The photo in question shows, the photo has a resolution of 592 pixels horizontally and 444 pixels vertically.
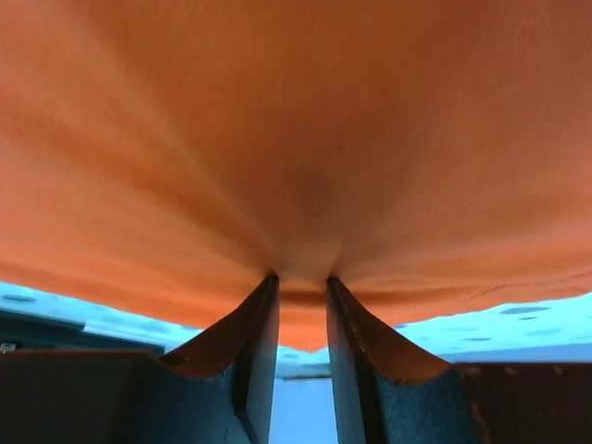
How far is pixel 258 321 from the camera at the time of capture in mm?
94

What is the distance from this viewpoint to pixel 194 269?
13.3cm

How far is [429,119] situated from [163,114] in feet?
0.16

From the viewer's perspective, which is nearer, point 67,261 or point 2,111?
point 2,111

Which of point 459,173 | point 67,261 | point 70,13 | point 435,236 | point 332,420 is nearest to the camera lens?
point 70,13

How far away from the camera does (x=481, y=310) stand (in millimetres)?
173

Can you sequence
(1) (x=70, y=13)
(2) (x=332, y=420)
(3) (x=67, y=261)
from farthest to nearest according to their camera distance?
(2) (x=332, y=420) > (3) (x=67, y=261) > (1) (x=70, y=13)

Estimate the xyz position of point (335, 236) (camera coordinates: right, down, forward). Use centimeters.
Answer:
(1.1, 0.4, 10.9)

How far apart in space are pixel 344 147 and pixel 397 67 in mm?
20

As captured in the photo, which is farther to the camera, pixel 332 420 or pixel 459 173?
pixel 332 420

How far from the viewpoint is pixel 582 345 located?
0.24m

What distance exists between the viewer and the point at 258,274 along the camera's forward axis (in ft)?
0.45

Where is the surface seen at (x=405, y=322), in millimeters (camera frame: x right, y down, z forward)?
(56, 51, 198)

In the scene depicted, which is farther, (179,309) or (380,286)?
(179,309)

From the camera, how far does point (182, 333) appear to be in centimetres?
25.1

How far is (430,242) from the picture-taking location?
0.11 m

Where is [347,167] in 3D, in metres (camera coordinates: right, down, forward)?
(0.011, -0.011, 0.083)

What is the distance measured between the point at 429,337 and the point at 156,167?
0.21m

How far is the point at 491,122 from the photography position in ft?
0.23

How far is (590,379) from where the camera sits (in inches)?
1.23

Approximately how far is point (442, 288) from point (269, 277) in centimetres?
6.5

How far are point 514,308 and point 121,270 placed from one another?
0.537ft

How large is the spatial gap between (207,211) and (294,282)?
53mm
